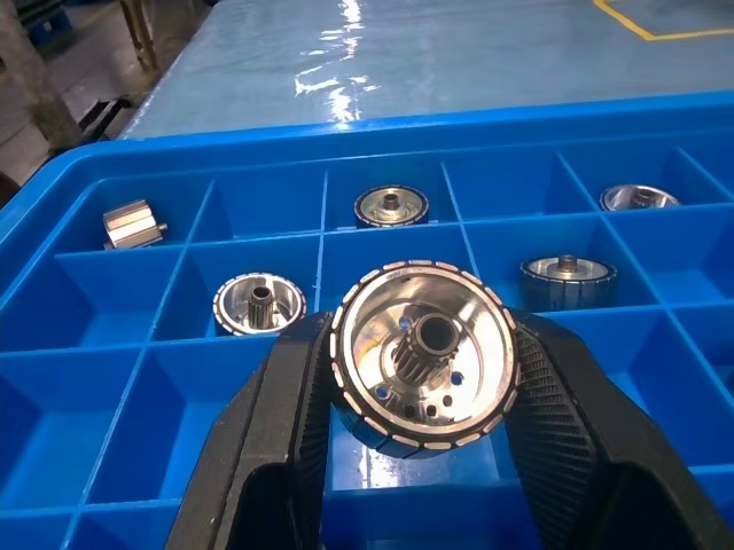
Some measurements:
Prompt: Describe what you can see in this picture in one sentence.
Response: My black gripper is holding a round metal part with a splined centre above a blue divided tray, where several similar parts sit in separate compartments.

Prompt: Which is nearest the camera out of the point seen at (x=422, y=360) and the point at (x=209, y=405)? Answer in JSON.
Response: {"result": "point seen at (x=422, y=360)"}

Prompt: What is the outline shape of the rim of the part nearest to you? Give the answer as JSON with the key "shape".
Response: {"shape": "circle"}

Prompt: Given the point at (x=229, y=180) and the point at (x=185, y=422), return the one farther from the camera. Answer in JSON.
Response: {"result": "point at (x=229, y=180)"}

Prompt: I'm trying to tell which is farther from the camera, the point at (x=229, y=189) or the point at (x=147, y=258). Answer in JSON.
Response: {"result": "point at (x=229, y=189)"}

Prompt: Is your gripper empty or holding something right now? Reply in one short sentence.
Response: It is holding a metal part.

Prompt: How far from the camera would you say the point at (x=687, y=366) is in millimeters? Answer in JSON.
Response: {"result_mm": 133}

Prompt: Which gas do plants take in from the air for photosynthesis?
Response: Carbon dioxide

